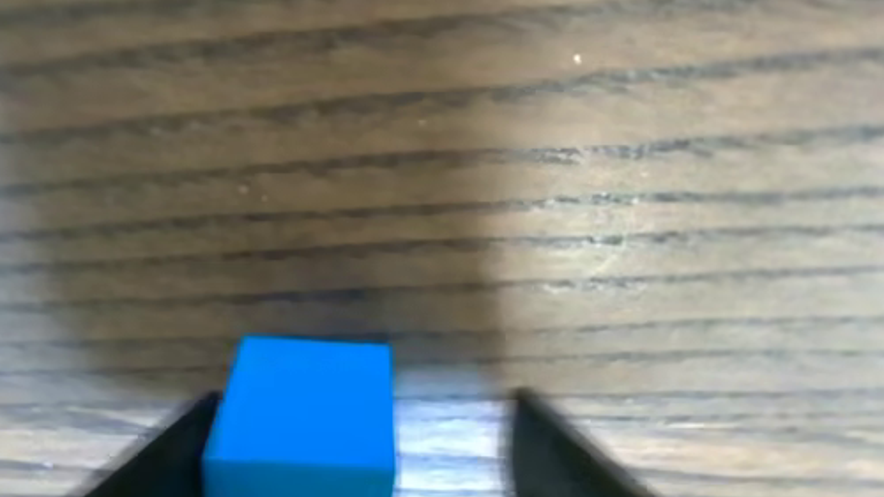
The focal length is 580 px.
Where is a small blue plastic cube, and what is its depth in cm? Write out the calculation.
Pixel: (299, 457)
Endpoints: (207, 445), (395, 445)
Size in pixels = 395 - 207 = 188 px
Physical size ≈ 2.5 cm
Distance = focal length × physical size / size in pixels = 580 × 2.5 / 188 = 7.7 cm
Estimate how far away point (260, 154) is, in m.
0.088
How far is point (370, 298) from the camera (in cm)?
9.8
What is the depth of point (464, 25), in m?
0.079
